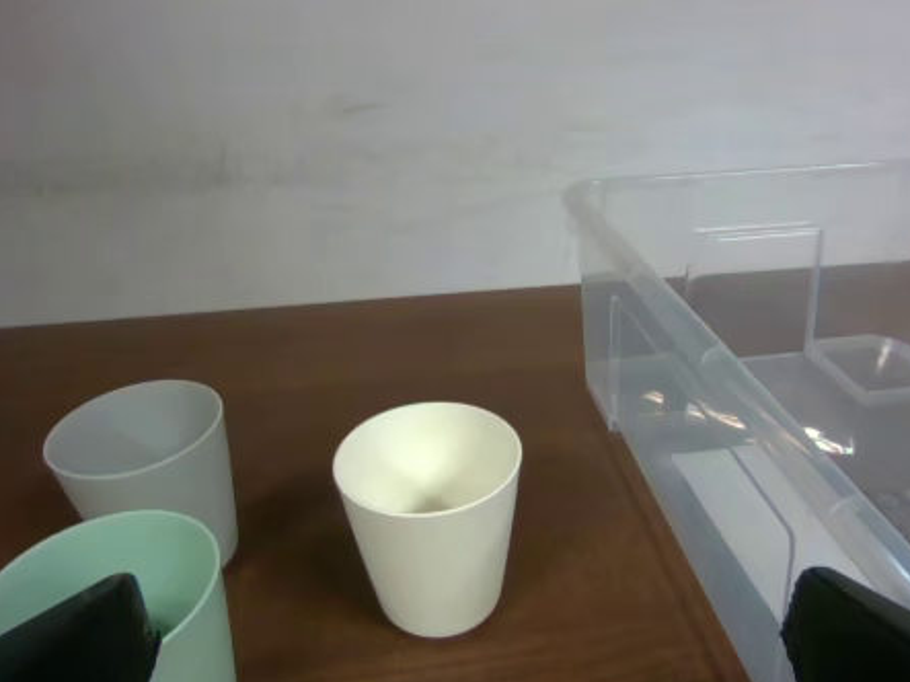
The white cup @ [426, 461] — how long is it? Tell me briefly. -> 102 mm.
Set the gripper width for the white cup @ [426, 461]: how wide is it? Tell me briefly. -> About 64 mm across.
